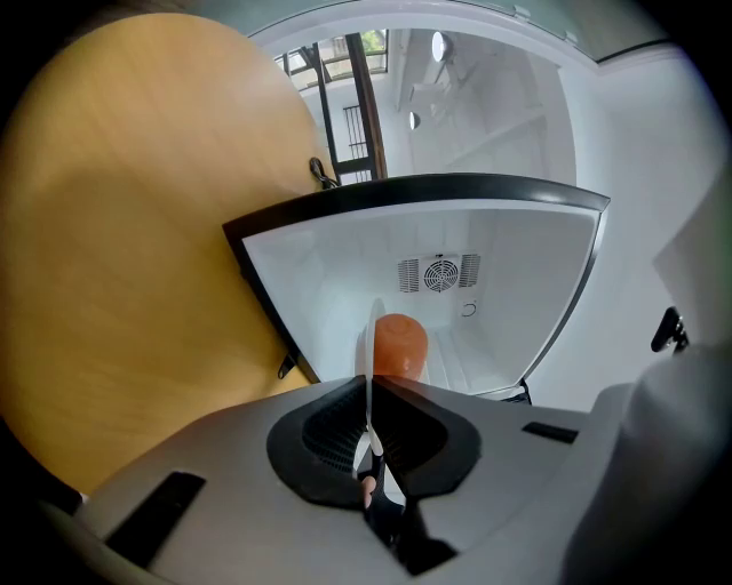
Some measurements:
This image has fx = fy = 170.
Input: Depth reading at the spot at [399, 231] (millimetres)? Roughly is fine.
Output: approximately 343 mm
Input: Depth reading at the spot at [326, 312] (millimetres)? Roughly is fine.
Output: approximately 330 mm
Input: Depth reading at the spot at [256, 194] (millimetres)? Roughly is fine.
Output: approximately 222 mm
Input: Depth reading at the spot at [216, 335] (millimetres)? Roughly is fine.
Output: approximately 151 mm
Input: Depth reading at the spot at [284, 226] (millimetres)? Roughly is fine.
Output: approximately 142 mm
